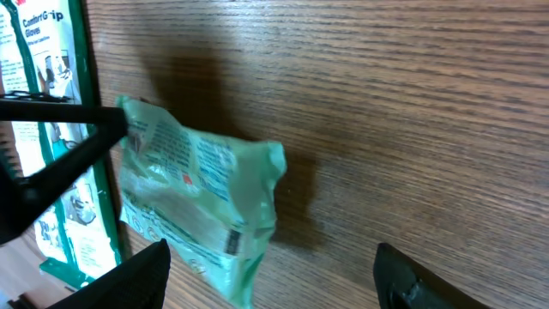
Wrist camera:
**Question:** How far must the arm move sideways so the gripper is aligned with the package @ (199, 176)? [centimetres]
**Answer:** It's 3.3 cm to the left.

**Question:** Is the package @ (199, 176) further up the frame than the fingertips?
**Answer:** Yes.

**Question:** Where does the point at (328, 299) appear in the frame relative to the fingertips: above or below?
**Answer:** In the frame, the point at (328, 299) is below the fingertips.

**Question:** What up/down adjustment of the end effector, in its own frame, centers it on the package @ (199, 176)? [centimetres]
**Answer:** It's 0.8 cm up.

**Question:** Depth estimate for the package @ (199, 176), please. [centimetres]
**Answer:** It's 12.8 cm away.

